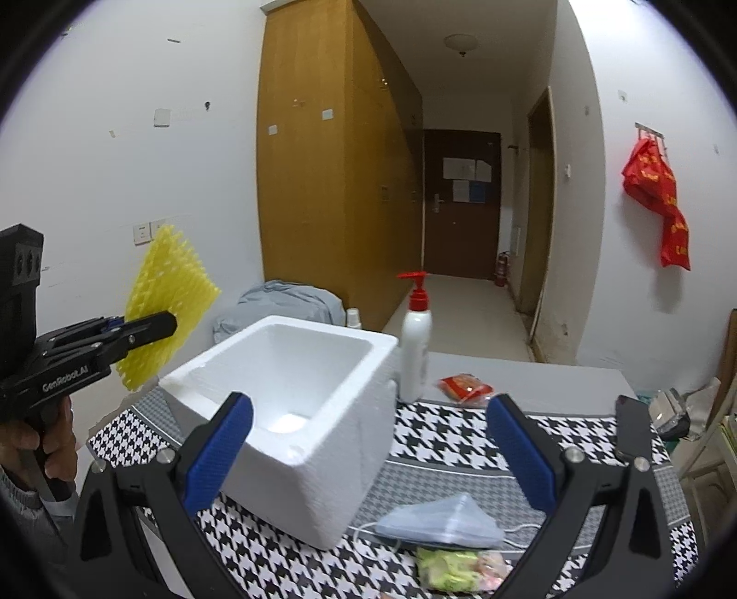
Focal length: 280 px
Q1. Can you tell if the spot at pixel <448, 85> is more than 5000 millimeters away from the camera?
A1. nope

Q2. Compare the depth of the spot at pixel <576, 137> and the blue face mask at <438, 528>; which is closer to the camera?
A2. blue face mask at <438, 528>

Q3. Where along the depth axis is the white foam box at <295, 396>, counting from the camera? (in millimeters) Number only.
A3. 355

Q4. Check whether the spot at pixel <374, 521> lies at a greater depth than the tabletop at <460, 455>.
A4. nope

